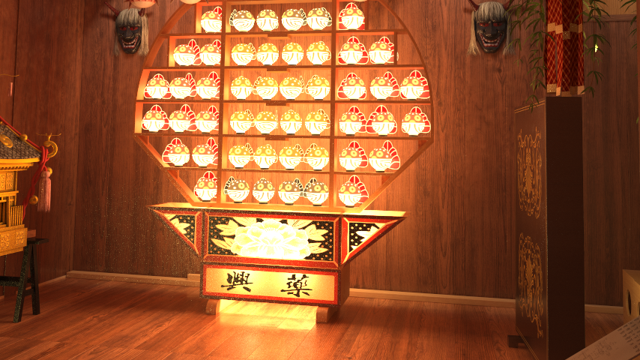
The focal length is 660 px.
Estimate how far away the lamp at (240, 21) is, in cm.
435.2
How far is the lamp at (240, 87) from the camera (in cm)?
430.5
